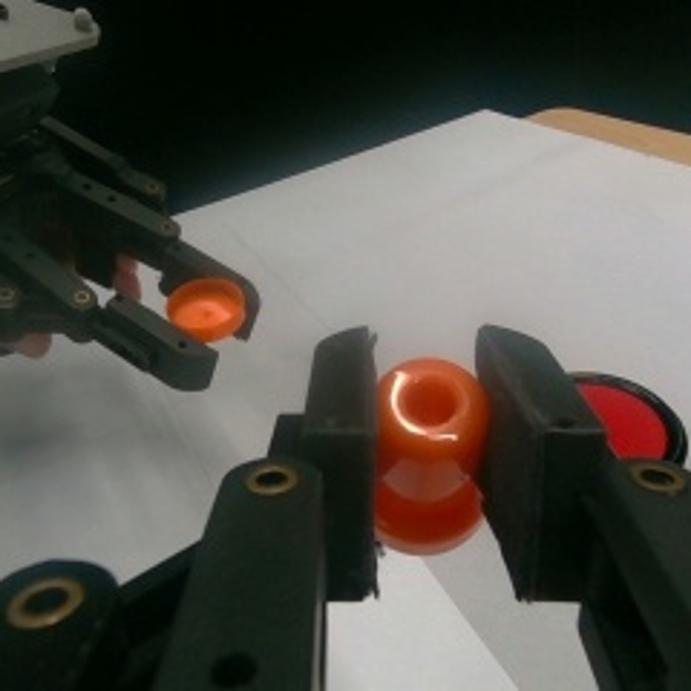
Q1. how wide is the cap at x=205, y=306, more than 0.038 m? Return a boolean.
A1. false

